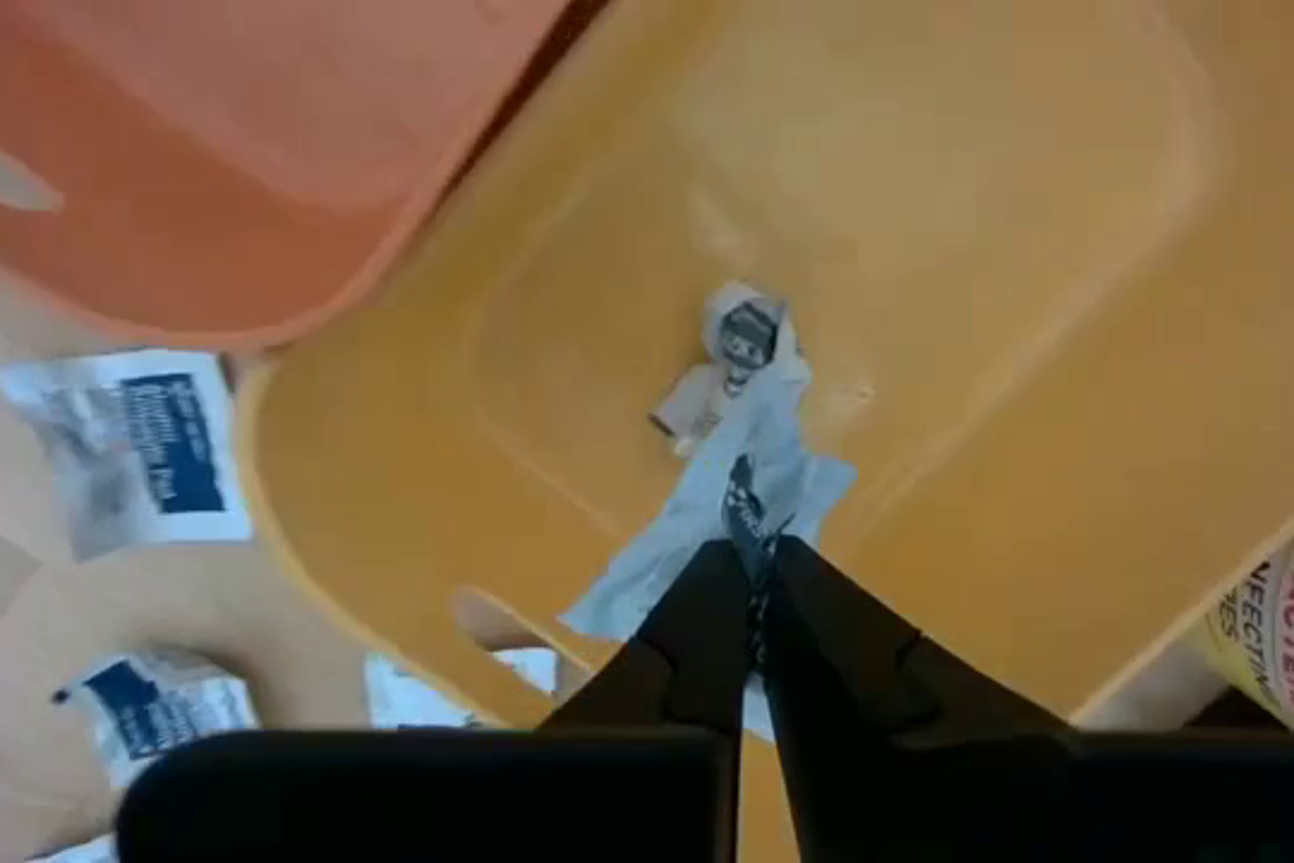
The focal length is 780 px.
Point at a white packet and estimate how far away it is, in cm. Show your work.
Location: (125, 411)
Endpoints: (111, 355), (134, 543)
Size in pixels = √((134 − 111)² + (543 − 355)²) = 189 px
True size ≈ 4.8 cm
Distance from the camera = focal length × true size ÷ size in pixels = 780 × 4.8 ÷ 189 = 19.8 cm
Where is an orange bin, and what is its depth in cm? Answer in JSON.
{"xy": [190, 157], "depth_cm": 15.8}
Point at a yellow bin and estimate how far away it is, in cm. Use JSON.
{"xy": [1074, 202], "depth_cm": 18.1}
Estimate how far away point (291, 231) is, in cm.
15.8
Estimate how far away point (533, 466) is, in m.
0.191
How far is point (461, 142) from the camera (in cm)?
11.3
